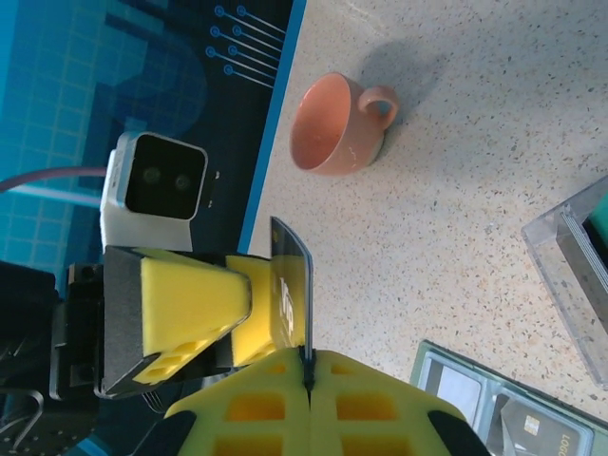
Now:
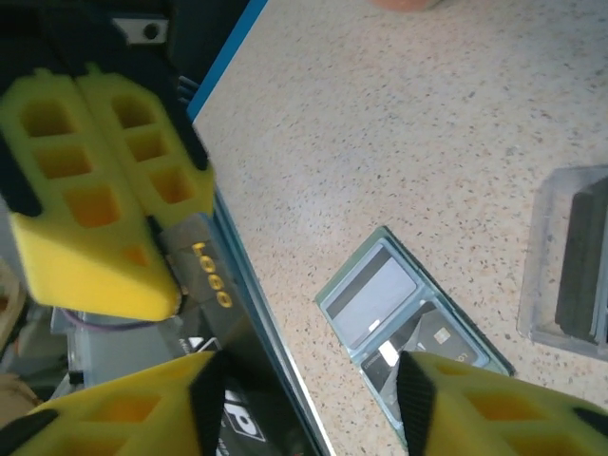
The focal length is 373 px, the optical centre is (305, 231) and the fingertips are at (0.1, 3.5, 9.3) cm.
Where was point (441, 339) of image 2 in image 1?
[533, 430]
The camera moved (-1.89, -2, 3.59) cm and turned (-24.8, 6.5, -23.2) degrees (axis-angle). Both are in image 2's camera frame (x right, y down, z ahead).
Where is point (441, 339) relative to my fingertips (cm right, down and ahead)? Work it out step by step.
In image 1: (533, 430)
Lens distortion: small
Without the rotation = (533, 430) rotated by (24.8, -6.5, 23.2) degrees = (403, 301)
Disparity in x = 403 − 441 = -38 px
Pixels from centre = 403 − 305 = 98 px
Depth = (focal length × move right − pixels from centre × move ahead) ÷ disparity = (373 × (-1.89) − 98 × 3.59) ÷ (-38) = (-704.97 − 351.82) ÷ (-38) = -1056.79 ÷ (-38) = 27.8 cm
Right of the camera = (x − centre x) × depth ÷ focal length = (441 − 305) × 27.8 ÷ 373 = 10.1 cm
Down from the camera = (y − centre y) × depth ÷ focal length = (339 − 231) × 27.8 ÷ 373 = 8.0 cm
From the fingertips = (right, down, depth) − fingertips = (10.1, 8.0, 27.8) − (0.1, 3.5, 9.3) = (10.0, 4.5, 18.5) cm
If I closed now, would that point be between the fingertips? no
